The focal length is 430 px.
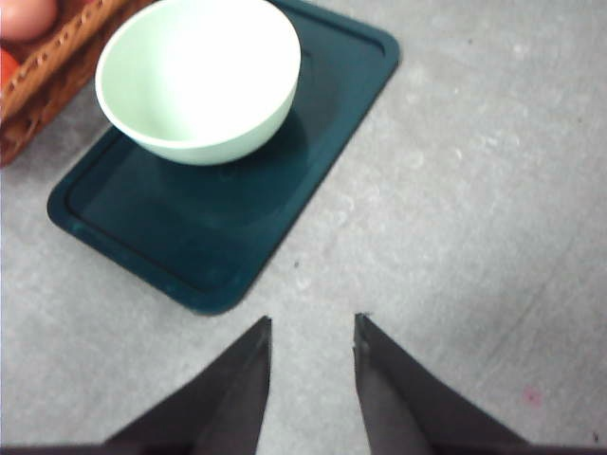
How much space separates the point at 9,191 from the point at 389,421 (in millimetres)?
342

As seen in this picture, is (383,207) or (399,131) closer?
(383,207)

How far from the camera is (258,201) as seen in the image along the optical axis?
303 millimetres

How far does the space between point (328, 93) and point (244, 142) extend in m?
0.106

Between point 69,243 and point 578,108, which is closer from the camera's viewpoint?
point 69,243

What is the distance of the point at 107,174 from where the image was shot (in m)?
0.317

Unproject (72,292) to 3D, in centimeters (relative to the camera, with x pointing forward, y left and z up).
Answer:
(28.5, 15.8, -4.4)

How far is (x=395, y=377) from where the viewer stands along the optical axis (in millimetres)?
87

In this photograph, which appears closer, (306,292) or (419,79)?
(306,292)

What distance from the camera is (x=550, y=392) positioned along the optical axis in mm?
247

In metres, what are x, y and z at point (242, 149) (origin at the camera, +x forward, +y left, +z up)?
(0.275, 0.044, 0.049)

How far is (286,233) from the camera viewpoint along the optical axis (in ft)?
0.970

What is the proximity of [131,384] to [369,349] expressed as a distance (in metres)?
0.211

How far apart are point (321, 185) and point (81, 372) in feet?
0.642

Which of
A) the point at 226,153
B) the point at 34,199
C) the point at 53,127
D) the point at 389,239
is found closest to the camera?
the point at 226,153

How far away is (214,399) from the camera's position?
0.261ft

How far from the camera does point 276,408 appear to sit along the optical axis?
9.88 inches

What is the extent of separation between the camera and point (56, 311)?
0.921ft

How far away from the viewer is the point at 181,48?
0.322 metres

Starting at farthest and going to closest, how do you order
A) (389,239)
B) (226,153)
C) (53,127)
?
(53,127), (389,239), (226,153)

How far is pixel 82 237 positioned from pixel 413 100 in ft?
0.863

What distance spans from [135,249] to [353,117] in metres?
0.184

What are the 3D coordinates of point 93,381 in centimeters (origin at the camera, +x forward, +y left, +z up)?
(26.1, 13.2, -9.4)
